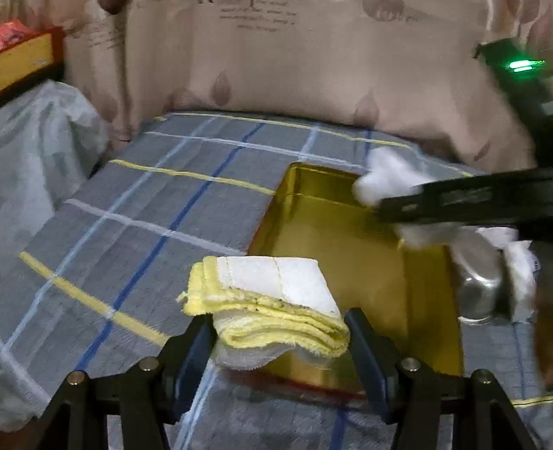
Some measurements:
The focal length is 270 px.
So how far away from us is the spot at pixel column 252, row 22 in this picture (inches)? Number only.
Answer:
14.4
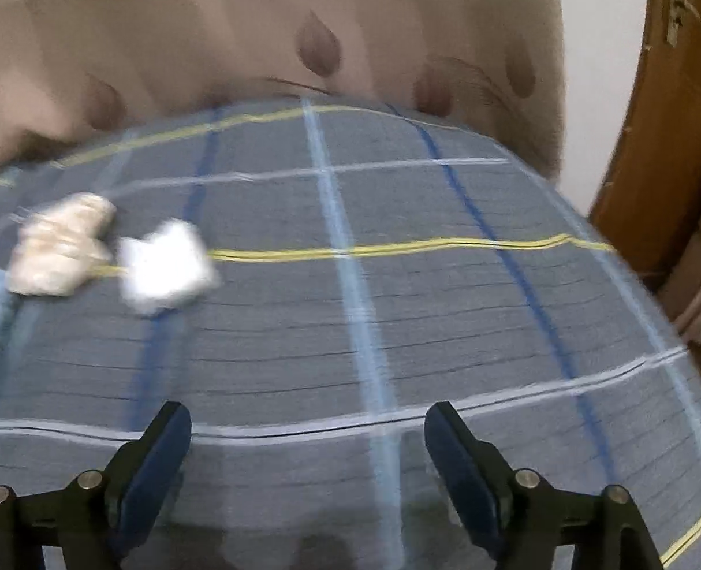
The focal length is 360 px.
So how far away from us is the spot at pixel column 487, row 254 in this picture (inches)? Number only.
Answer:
8.5
